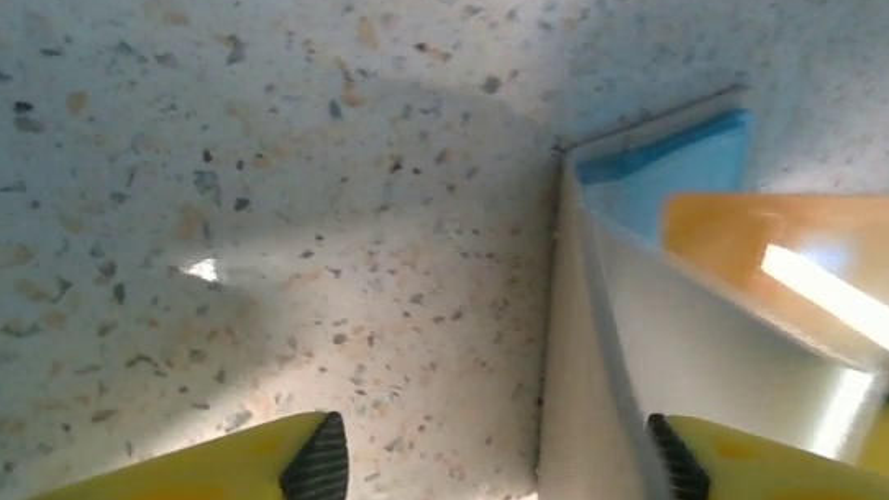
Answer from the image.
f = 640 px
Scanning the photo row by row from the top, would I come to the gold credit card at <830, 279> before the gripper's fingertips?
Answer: Yes
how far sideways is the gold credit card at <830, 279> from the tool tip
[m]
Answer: Right 0.06 m
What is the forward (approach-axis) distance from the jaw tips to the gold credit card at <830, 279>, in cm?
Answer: 2 cm
